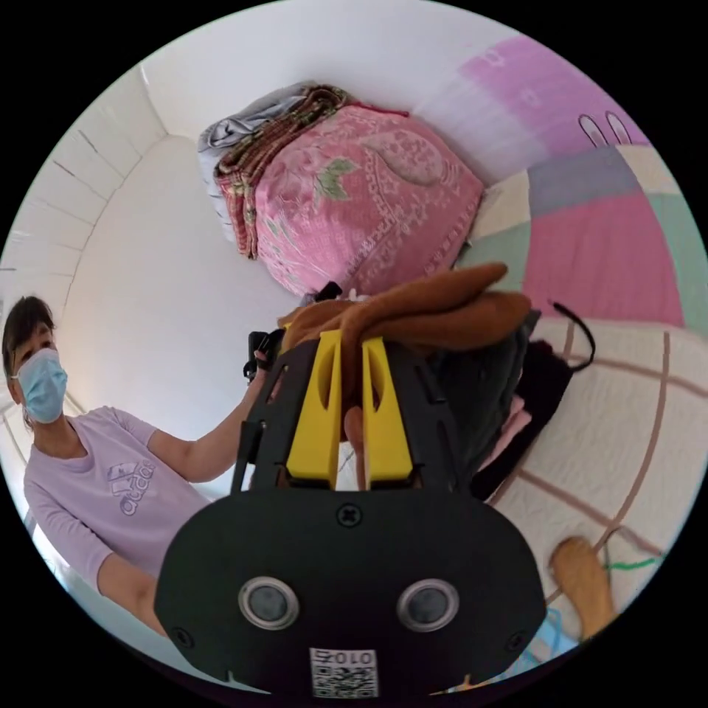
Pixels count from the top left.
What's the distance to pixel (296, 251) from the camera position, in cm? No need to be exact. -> 50 cm
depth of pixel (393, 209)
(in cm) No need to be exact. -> 39 cm
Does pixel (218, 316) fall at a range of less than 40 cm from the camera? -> nope
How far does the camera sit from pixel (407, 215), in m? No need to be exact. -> 0.40 m
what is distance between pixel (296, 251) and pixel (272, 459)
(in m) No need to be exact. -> 0.57 m
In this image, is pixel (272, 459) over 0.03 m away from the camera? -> yep
